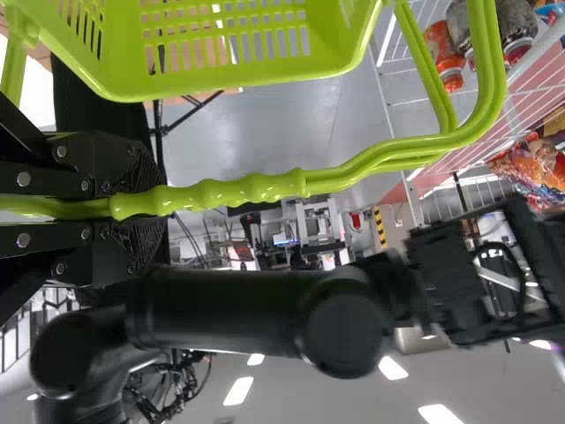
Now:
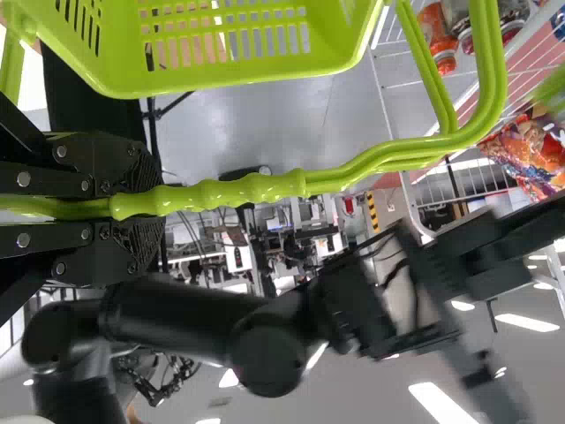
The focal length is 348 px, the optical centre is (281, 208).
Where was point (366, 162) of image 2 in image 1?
moved
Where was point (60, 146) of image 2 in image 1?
on the gripper
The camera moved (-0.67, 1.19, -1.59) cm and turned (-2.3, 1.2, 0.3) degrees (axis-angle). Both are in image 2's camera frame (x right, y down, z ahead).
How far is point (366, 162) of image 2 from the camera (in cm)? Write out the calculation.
Same point in image 1: it moved, so can't triangulate
Depth ≈ 18.4 cm
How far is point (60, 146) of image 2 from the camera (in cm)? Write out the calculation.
Same point in image 1: it moves with the camera, so can't triangulate
Depth ≈ 14.7 cm
